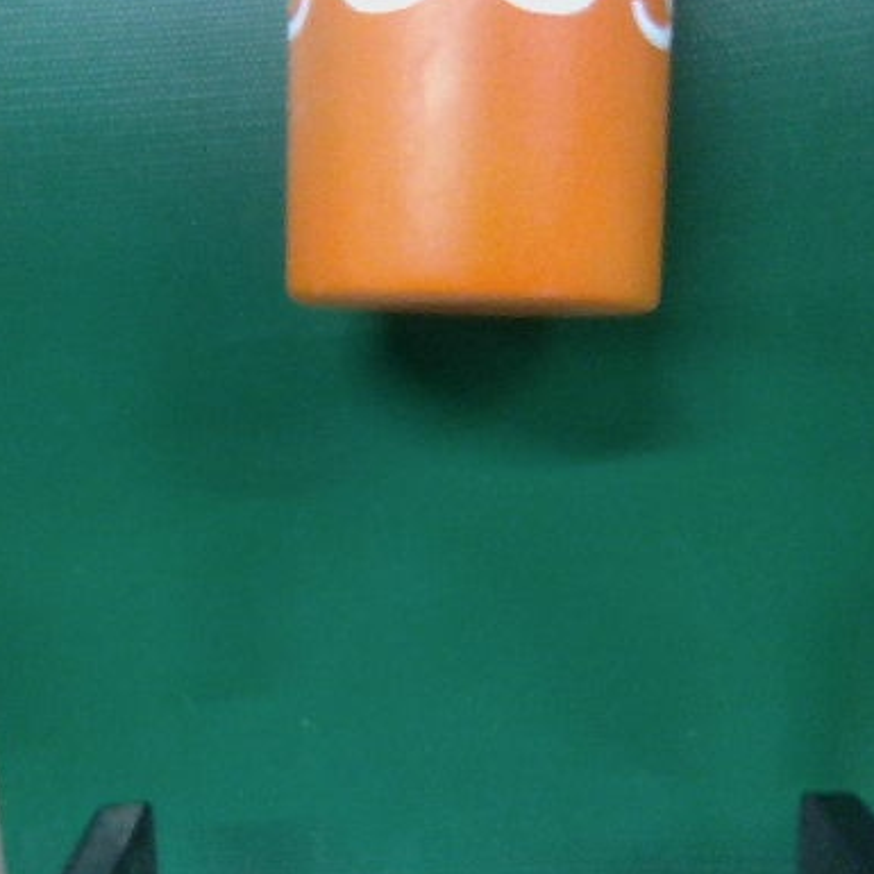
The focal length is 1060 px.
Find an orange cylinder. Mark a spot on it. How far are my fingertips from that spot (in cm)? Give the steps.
Where the fingertips would meet: at (470, 823), depth ≈ 16.0 cm
Orange cylinder: at (482, 39), depth ≈ 11.5 cm
Forward = object depth - fingertip depth = 11.5 - 16.0 = -4.5 cm
Right of the fingertips ≈ -0.2 cm
Down from the fingertips ≈ -10.2 cm
Total distance = sqrt(forward^2 + right^2 + down^2) = sqrt((-4.5)^2 + (-0.2)^2 + (-10.2)^2) = 11.2 cm
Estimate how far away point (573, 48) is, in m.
0.12
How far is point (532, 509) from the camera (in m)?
0.15
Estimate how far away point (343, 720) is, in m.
0.16
